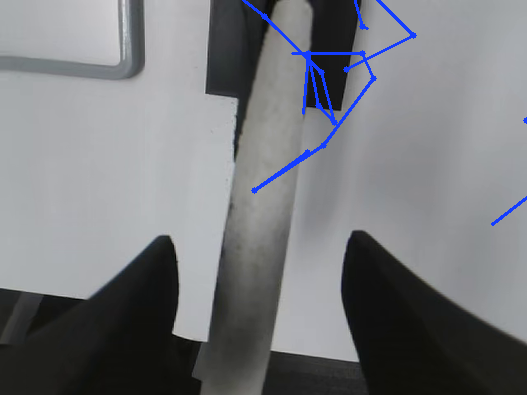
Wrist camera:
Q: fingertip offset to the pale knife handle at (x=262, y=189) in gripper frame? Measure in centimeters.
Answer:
0.0 cm right, 3.1 cm up, 1.1 cm back
